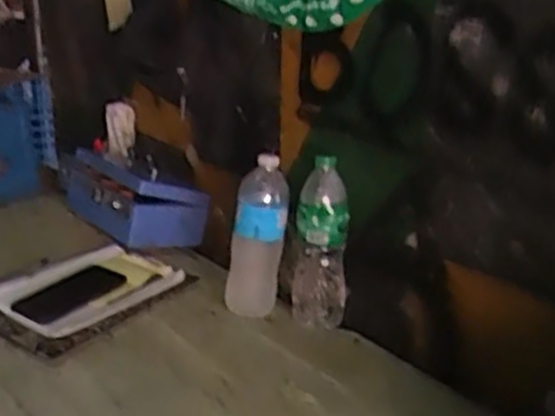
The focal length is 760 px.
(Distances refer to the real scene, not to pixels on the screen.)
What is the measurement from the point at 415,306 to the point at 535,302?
0.668 feet

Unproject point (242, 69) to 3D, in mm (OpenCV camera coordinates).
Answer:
(-60, -240, 1311)

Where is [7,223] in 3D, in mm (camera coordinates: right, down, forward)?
(-546, 31, 1556)

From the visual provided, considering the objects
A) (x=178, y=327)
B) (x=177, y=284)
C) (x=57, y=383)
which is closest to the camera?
(x=57, y=383)

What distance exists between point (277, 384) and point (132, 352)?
0.228m

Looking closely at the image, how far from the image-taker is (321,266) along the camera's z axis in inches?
45.90

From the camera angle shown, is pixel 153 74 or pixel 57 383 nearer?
pixel 57 383

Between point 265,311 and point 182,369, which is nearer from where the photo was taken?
point 182,369

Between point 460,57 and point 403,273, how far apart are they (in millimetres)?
324

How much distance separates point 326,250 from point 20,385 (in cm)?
46.0

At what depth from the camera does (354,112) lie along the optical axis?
43.30 inches

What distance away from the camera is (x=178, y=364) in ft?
3.472

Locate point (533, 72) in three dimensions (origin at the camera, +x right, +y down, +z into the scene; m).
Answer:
(0.280, -0.149, 0.817)

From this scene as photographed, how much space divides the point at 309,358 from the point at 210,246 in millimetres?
461

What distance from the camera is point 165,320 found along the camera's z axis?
116.2 centimetres

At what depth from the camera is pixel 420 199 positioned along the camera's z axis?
1.030 meters

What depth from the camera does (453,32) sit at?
94.6 cm

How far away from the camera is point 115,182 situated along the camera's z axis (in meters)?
1.414

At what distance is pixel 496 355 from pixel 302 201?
35.3cm

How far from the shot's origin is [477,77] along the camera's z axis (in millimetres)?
904

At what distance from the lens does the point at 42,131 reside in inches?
105.73

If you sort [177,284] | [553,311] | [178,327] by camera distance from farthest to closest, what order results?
[177,284] > [178,327] > [553,311]

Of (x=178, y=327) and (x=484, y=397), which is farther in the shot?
(x=178, y=327)
